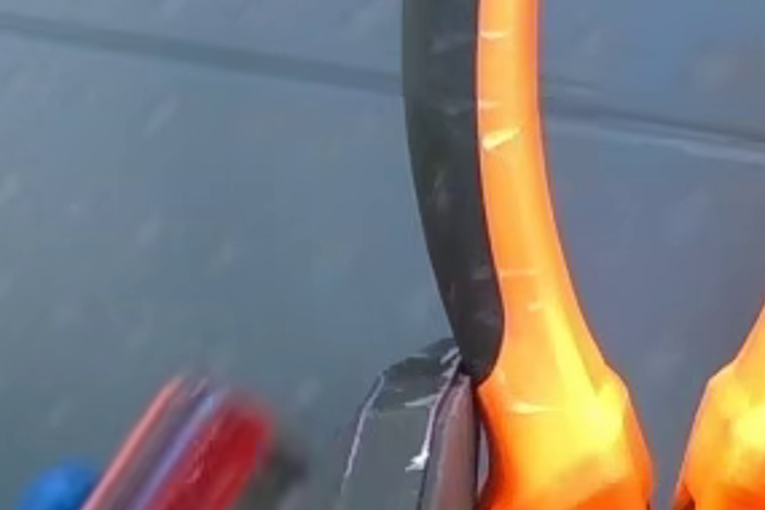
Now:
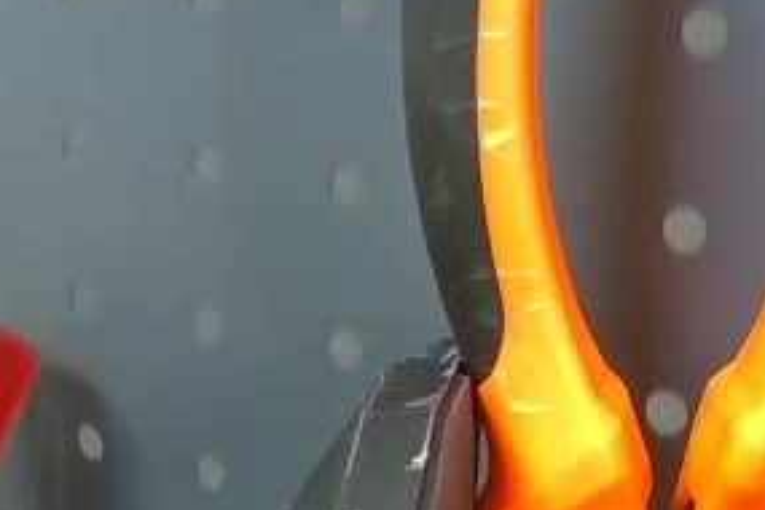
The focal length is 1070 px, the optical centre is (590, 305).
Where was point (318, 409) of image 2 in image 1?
hidden
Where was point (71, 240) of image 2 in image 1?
[304, 339]
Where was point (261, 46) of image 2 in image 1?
hidden
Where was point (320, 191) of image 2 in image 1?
hidden
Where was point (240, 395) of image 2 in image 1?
hidden
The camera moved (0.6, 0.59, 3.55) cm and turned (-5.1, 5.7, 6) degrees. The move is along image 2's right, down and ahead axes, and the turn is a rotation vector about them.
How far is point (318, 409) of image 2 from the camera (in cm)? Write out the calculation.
Match in image 1: hidden, so can't triangulate
Estimated depth ≈ 16.3 cm
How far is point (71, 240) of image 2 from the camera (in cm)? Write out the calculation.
Match in image 1: (304, 339)
Lens distortion: small
Without the rotation = (304, 339) rotated by (5.1, -5.7, -6) degrees = (187, 280)
Parallax in x = 187 − 71 = 116 px
Pixels from centre = 187 − 590 = -403 px
Depth = (focal length × move right − pixels from centre × move ahead) / parallax = (1070 × 0.6 − (-403) × 3.55) / 116 = (642 − (-1430.65)) / 116 = 2072.65 / 116 = 17.9 cm
